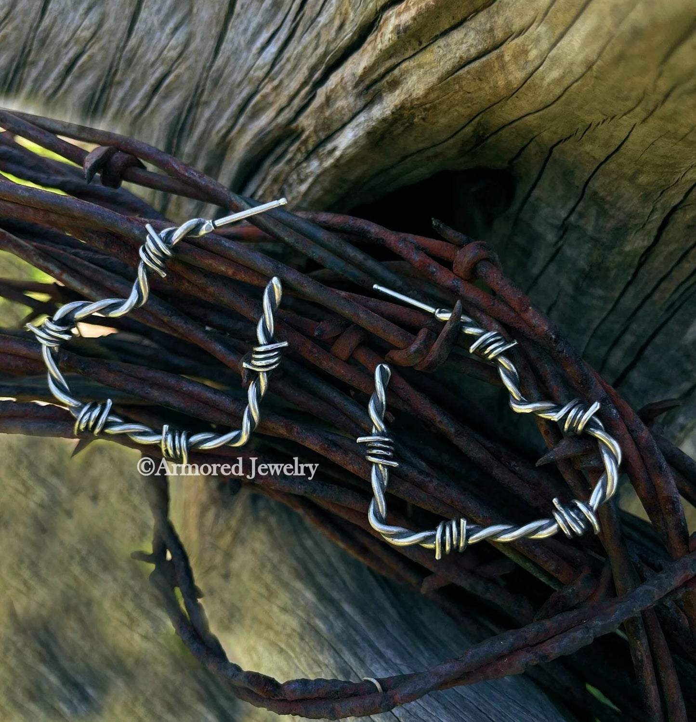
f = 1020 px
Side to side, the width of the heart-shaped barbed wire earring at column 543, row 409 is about 1.3 inches.
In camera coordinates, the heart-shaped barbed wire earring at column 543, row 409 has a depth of 5.1 inches.
